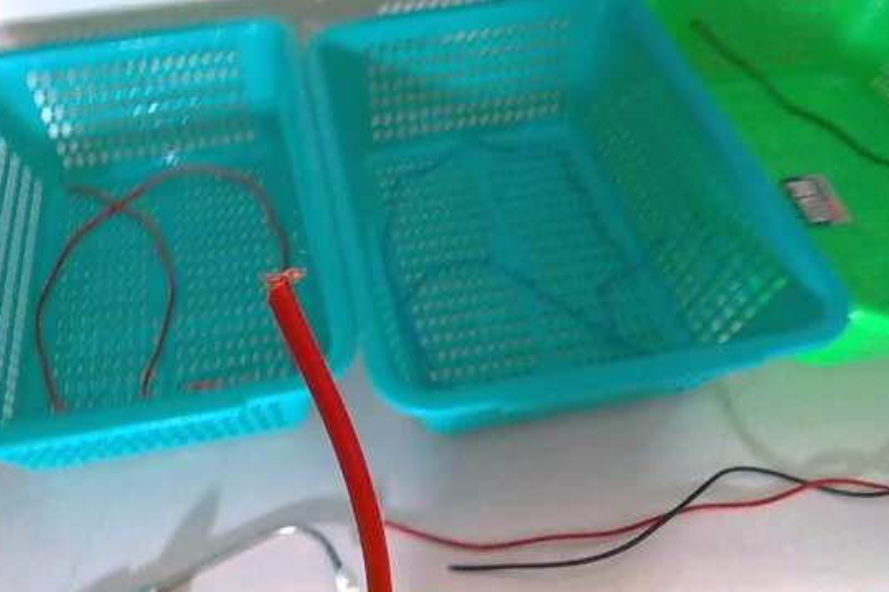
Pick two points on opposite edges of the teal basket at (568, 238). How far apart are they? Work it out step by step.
Actual size ≈ 25.8 cm
Edges: (343, 238), (754, 163)
Apparent size = √((754 - 343)² + (238 - 163)²) = 418 px
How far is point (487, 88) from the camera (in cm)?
54.3
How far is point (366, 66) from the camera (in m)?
0.51
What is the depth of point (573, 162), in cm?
54.9
